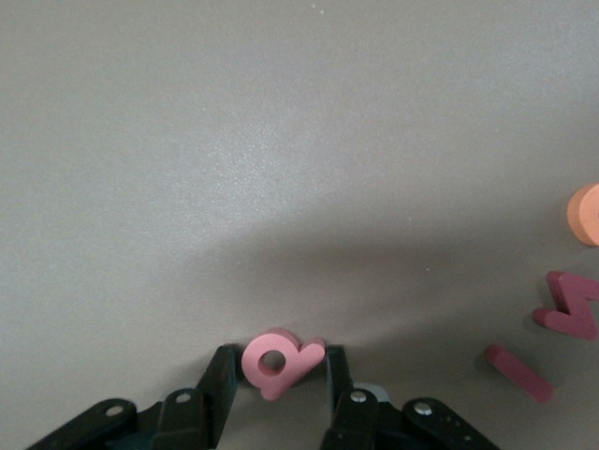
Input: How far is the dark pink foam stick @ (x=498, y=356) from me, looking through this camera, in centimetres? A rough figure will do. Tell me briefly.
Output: Looks like 15 centimeters.
